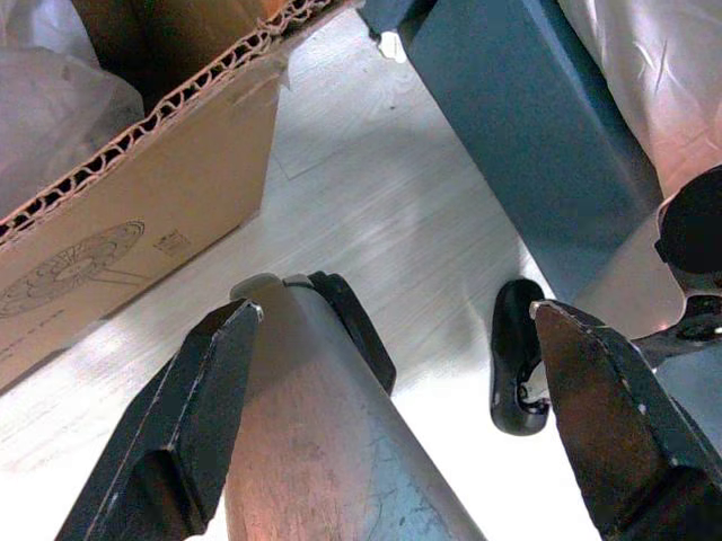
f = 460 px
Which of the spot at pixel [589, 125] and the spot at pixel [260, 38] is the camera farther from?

the spot at pixel [589, 125]

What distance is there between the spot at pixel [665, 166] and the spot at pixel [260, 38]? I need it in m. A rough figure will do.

My estimate is 0.36 meters.

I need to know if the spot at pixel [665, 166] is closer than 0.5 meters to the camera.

Yes

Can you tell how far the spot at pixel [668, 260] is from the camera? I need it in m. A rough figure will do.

0.33 meters.

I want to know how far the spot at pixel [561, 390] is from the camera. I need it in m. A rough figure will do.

0.10 meters, roughly.

